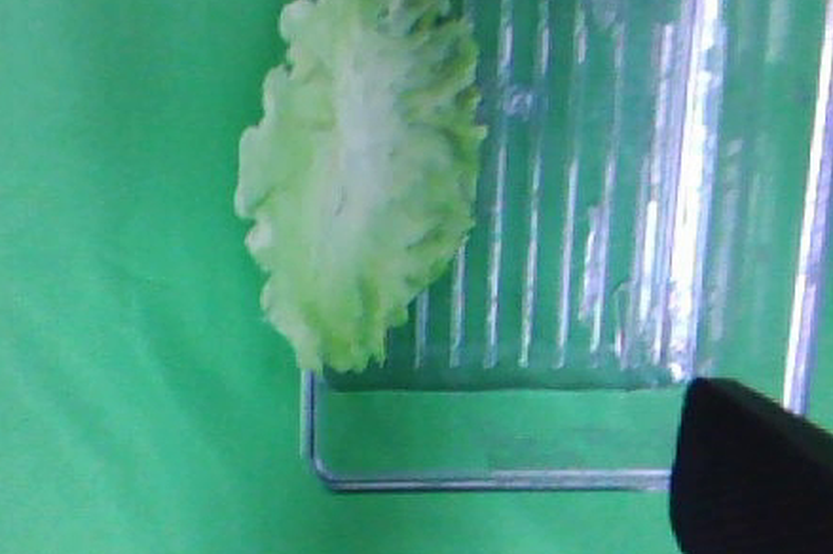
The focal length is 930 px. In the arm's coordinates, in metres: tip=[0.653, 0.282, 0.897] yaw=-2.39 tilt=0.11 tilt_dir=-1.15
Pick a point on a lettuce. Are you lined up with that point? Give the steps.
Lettuce: at (359, 162)
Where the gripper would land: (277, 258)
Offset right in the picture ~ 0.024 m
Offset up in the picture ~ 0.009 m
Picture right, in the arm's axes = (cos(yaw), sin(yaw)) = (cos(-2.39), sin(-2.39)) = (-0.731, -0.683)
Picture up, in the arm's axes = (-sin(yaw), cos(yaw)) = (0.683, -0.731)
Move = offset right * picture right + offset up * picture up = 0.024 * (-0.731, -0.683) + 0.009 * (0.683, -0.731) = (-0.011, -0.023) m
New position = tip + move = (0.653, 0.282) + (-0.011, -0.023) = (0.642, 0.259) m
Length of the move = sqrt((-0.011)**2 + (-0.023)**2) = 0.025 m
Lined up (within 0.02 m)? 0.025 >= 0.02, so no
